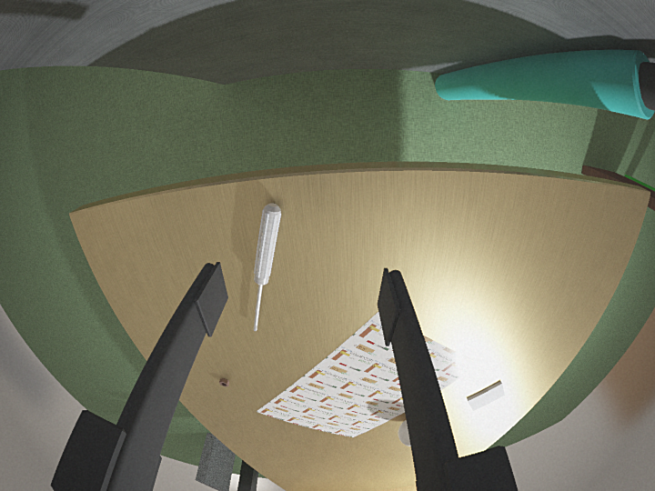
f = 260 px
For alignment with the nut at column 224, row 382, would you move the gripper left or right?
left
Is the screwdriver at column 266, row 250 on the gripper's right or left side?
I'm going with left.
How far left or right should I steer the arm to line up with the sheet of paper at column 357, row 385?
Approximately 5.2 centimetres to the right.
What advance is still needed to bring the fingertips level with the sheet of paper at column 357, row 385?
Close to 9.4 centimetres.
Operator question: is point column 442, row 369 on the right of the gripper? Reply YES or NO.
YES.
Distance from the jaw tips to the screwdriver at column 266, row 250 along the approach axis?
That'd be 8.5 centimetres.
